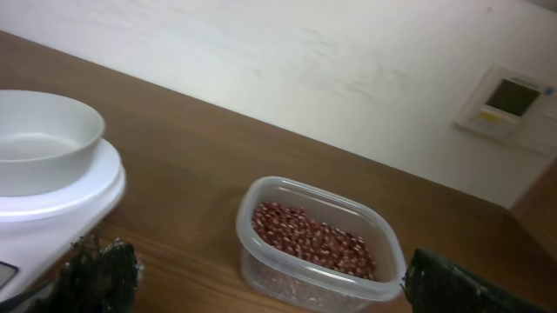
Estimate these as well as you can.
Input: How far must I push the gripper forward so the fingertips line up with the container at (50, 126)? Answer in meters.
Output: 0.208 m
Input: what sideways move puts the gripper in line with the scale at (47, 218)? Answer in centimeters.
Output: Left: 19.7 cm
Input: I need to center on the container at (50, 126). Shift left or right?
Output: Left
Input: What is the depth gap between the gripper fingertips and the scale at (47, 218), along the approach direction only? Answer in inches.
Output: 4.8 in
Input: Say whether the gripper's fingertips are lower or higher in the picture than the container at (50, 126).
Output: Lower
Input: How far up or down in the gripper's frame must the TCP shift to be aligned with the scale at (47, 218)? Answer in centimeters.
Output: Down: 7.7 cm
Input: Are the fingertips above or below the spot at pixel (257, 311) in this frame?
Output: Above
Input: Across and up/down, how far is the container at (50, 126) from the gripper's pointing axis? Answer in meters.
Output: Left: 0.239 m, down: 0.023 m
